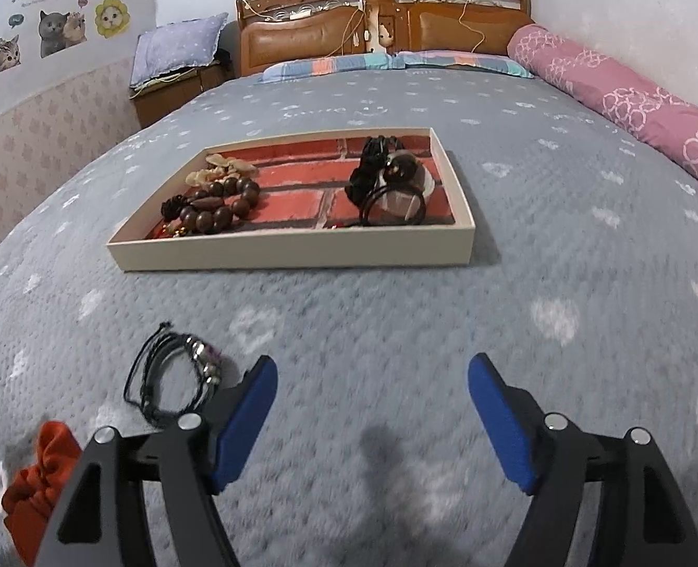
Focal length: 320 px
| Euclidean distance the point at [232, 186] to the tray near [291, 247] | 171 millimetres. |
